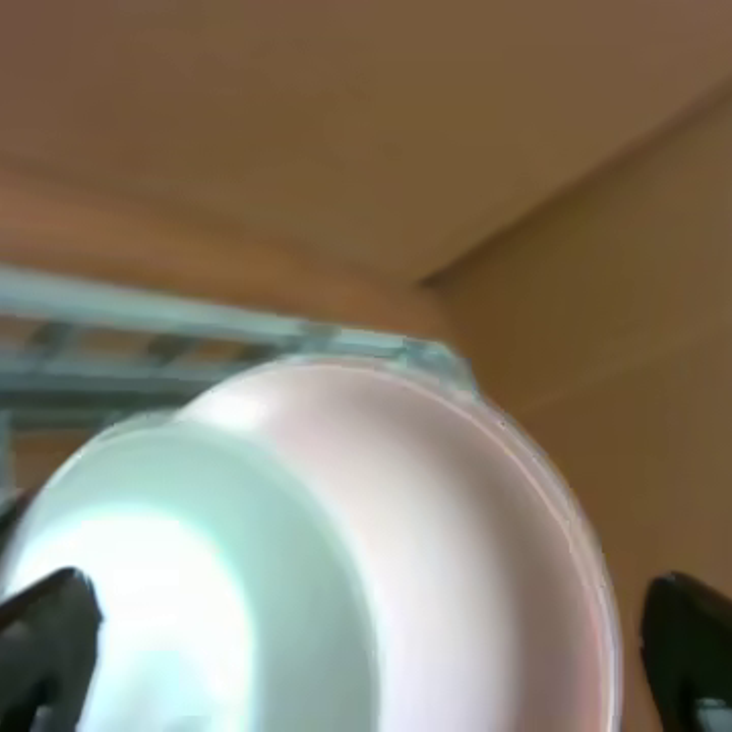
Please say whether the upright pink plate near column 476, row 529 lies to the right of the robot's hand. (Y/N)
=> Y.
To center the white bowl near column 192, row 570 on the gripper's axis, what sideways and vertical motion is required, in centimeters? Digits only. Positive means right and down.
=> (-6.7, 10.3)
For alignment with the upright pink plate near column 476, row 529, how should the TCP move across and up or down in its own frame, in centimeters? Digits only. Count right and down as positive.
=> (3.7, 7.7)
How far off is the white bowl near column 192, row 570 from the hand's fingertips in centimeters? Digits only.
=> 17.3
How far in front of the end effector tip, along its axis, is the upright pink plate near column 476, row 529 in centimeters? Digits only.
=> 11.3
